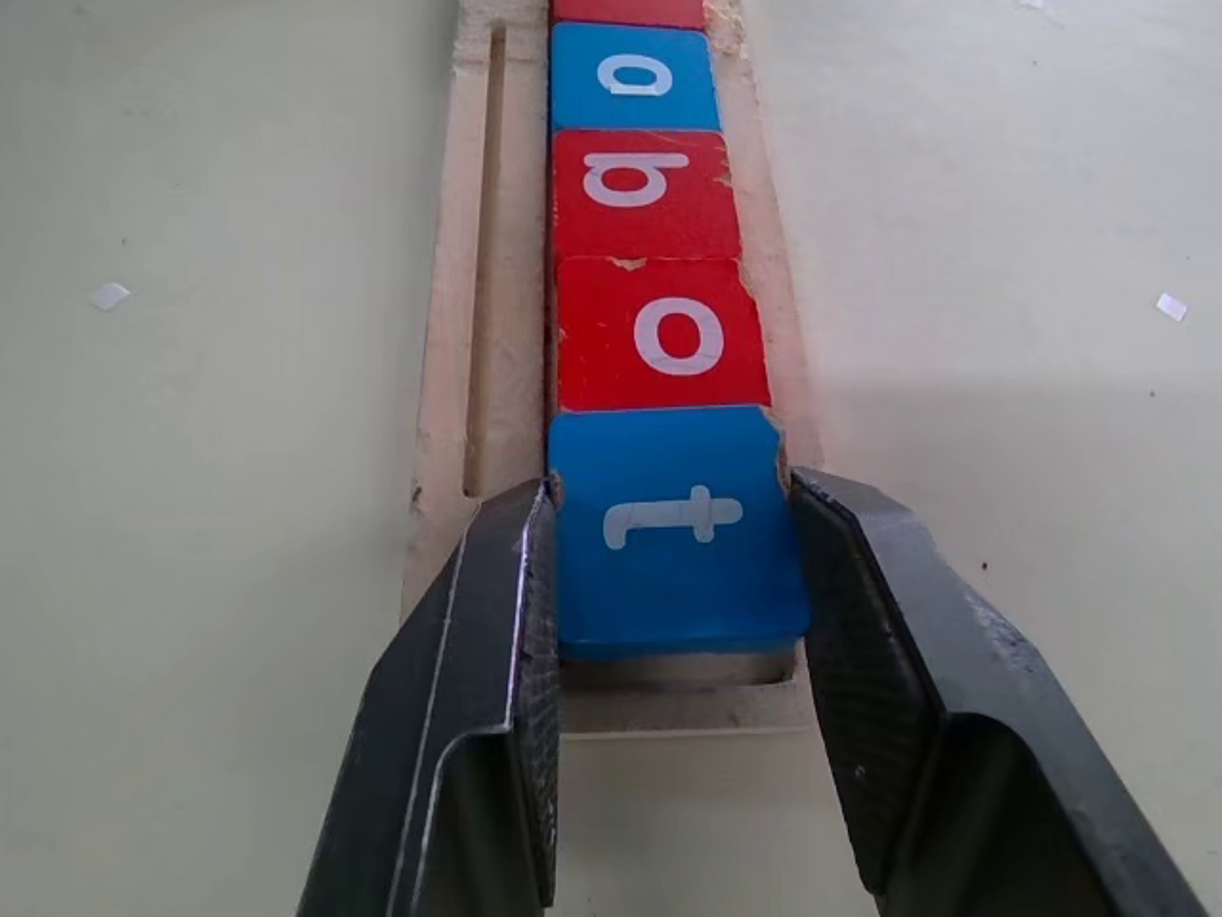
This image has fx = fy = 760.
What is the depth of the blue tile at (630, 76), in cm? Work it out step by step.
Actual span ≈ 3.0 cm
Opposite edges: (552, 76), (713, 76)
Span in pixels = 713 - 552 = 161 px
Distance from the camera = focal length · actual span / span in pixels = 760 · 3.0 / 161 = 14.2 cm
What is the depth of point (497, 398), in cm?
11.2
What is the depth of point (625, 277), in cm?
11.2
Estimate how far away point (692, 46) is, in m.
0.142
